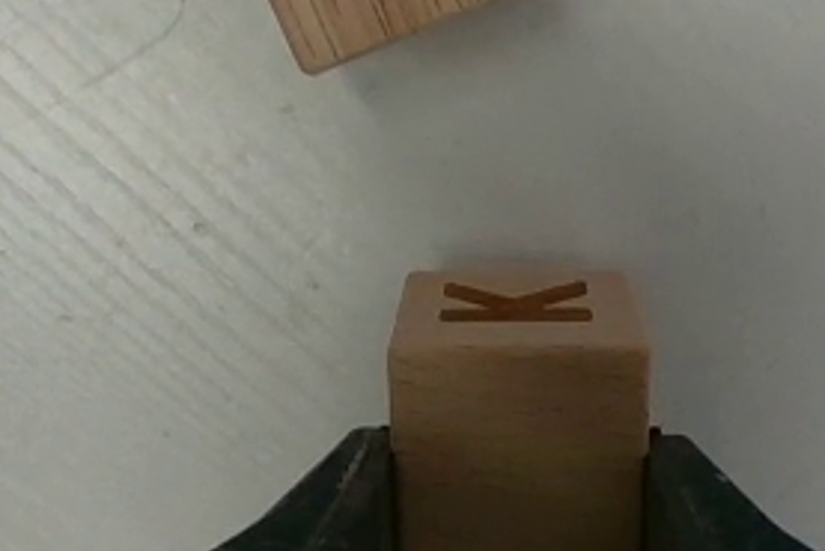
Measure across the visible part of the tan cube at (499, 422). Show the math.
Actual size ~ 2.9 cm
Edge pixels: (391, 422), (647, 422)
Size in the image = 647 - 391 = 256 px
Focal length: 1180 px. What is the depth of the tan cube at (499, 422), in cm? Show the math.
Distance = focal length * actual size / size in the image = 1180 * 2.9 / 256 = 13.4 cm
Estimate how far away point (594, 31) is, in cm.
15.9
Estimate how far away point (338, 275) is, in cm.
16.7
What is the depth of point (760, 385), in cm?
17.5
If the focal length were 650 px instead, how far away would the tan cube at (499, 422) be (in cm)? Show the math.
Distance = focal length * actual size / size in the image = 650 * 2.9 / 256 = 7.4 cm
